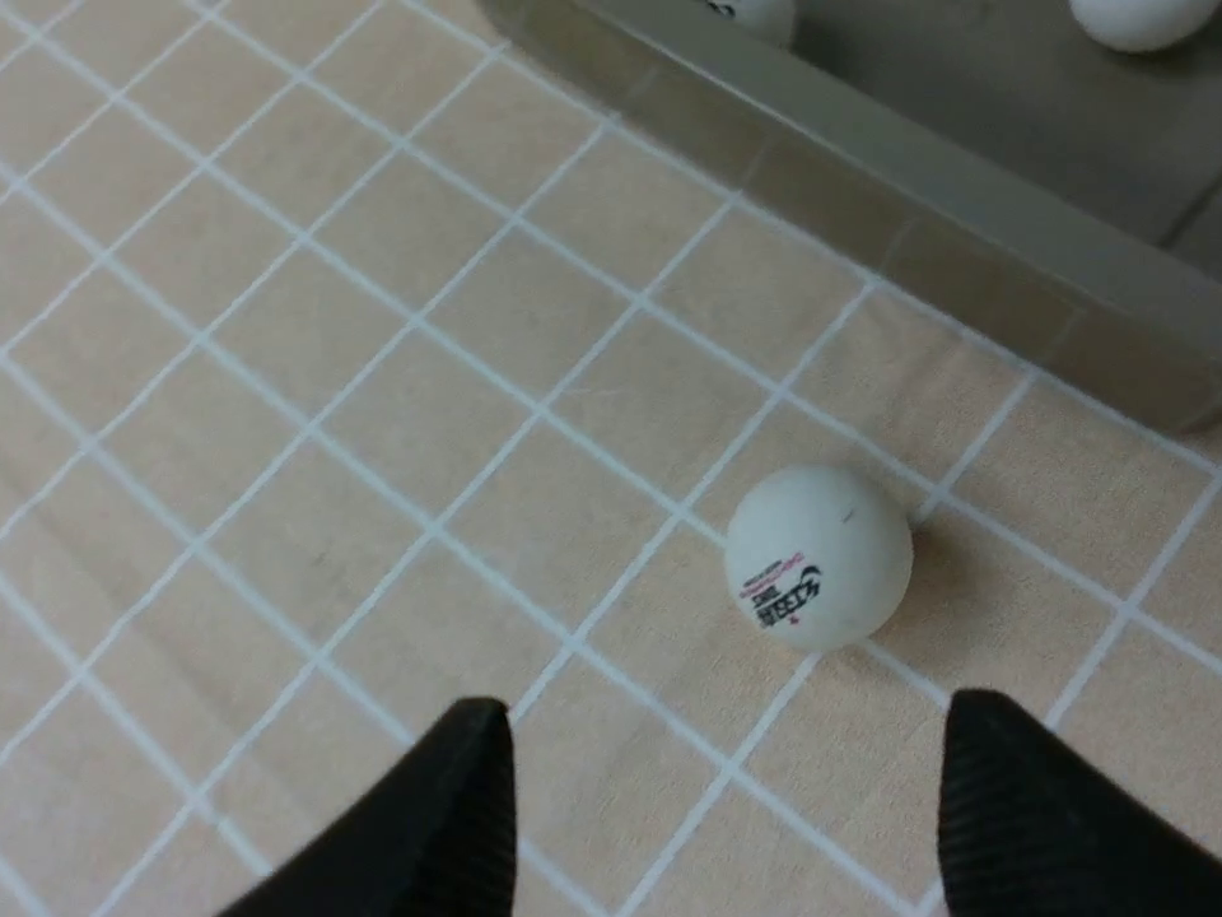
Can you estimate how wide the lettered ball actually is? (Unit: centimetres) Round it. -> 4
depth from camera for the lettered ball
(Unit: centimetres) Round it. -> 23
